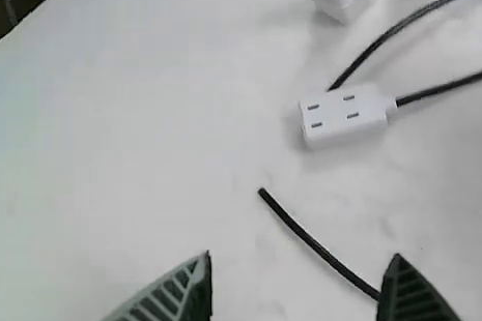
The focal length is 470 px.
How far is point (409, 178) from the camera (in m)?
0.255
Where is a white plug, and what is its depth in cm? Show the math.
Position in the image: (340, 115)
Edges: (301, 125), (394, 101)
Size in pixels = √((394 − 301)² + (125 − 101)²) = 96 px
Physical size ≈ 5.2 cm
Depth = focal length × physical size / size in pixels = 470 × 5.2 / 96 = 25.5 cm
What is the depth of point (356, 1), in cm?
27.1
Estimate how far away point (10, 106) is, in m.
0.375
